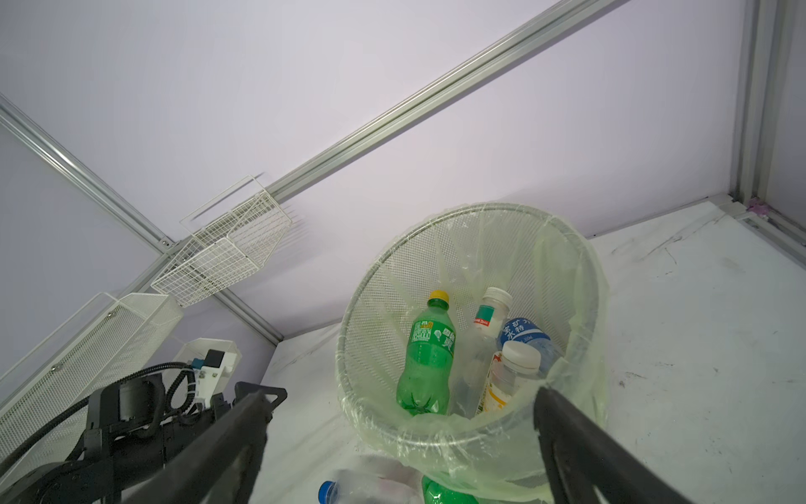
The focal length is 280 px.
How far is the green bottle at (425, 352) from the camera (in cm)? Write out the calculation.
Physical size ~ 6.0 cm
Opposite edges: (406, 350), (453, 355)
Size in the image = sqrt((453 - 406)**2 + (355 - 350)**2) = 47 px
Depth = focal length * physical size / size in the image = 280 * 6.0 / 47 = 35.7 cm
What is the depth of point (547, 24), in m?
0.402
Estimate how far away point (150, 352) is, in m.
0.554
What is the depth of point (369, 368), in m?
0.329
